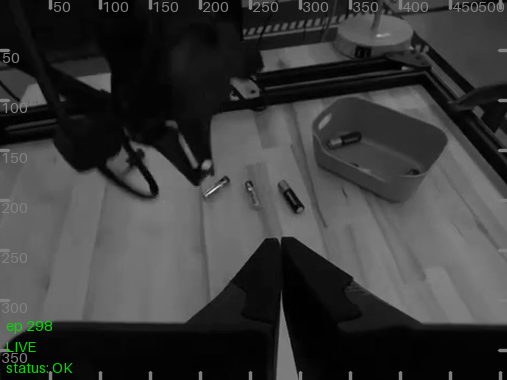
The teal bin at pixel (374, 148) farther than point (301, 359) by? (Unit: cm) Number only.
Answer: 41.4
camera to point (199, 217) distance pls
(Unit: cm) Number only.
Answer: 43.5
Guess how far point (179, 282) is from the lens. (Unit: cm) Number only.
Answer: 37.8
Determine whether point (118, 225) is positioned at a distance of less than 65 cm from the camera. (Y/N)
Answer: Y
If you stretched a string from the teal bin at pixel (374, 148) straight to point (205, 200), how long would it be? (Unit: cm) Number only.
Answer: 25.0
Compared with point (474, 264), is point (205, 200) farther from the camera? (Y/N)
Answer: Y
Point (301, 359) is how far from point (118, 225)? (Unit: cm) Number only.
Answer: 39.9
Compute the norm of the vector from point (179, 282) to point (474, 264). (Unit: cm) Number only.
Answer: 32.2
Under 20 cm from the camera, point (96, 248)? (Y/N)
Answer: N
